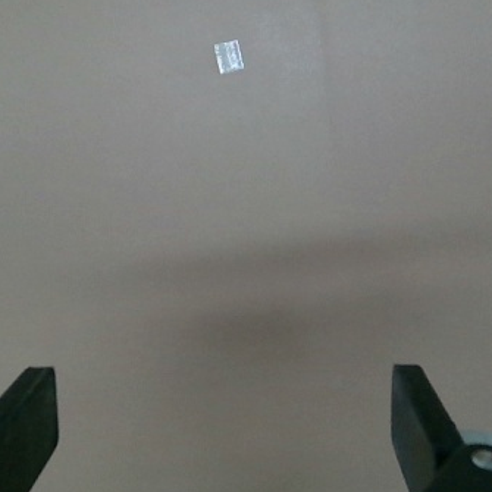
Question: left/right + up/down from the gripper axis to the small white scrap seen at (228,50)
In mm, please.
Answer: Go 22mm to the left and 138mm up.

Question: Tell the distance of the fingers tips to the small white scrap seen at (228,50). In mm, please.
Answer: Estimated at 436mm.

